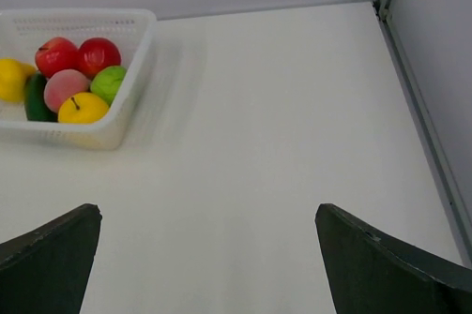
Can the hand, opened 0.11 m, get around the glossy red apple at (98, 52)? Answer yes or no. Answer: yes
Say how far the glossy red apple at (98, 52) is from the light-green round fruit at (106, 83). Answer: roughly 0.075 m
What's the camera depth reading for the dark cucumber? Answer: roughly 0.601 m
